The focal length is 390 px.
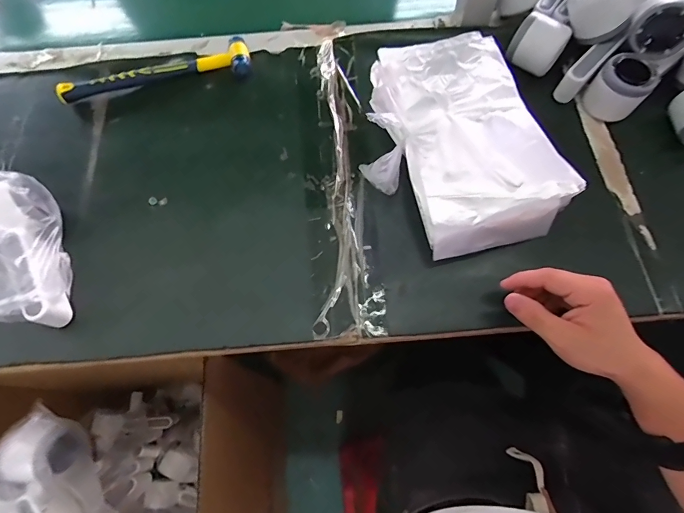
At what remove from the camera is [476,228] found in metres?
0.39

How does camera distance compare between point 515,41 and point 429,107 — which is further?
point 515,41

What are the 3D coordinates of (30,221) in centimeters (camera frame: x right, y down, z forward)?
(-31.8, -3.6, 39.9)

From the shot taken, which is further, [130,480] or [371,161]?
[130,480]

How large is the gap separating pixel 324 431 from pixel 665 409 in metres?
0.86

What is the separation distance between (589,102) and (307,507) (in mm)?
1034

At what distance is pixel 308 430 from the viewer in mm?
1044

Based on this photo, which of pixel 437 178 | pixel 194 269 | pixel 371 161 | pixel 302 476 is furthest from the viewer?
pixel 302 476

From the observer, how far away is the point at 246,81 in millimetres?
514

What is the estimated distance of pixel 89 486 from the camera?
0.43 m

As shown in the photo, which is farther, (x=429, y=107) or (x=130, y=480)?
(x=130, y=480)

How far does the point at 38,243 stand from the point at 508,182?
18.84 inches

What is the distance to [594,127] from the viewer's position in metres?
0.48

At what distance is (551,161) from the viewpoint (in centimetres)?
41.5

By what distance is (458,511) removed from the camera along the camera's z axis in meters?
0.45

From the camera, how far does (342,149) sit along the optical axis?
1.547ft

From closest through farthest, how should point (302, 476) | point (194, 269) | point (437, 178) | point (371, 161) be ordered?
1. point (437, 178)
2. point (371, 161)
3. point (194, 269)
4. point (302, 476)

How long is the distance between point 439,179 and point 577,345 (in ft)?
0.64

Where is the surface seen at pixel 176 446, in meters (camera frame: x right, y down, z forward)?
(-0.341, 0.389, 0.802)

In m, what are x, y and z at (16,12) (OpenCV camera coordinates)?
(-1.261, -0.944, 1.515)

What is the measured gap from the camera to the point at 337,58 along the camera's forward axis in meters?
0.52

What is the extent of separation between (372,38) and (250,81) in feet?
0.56

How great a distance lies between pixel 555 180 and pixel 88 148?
545 mm
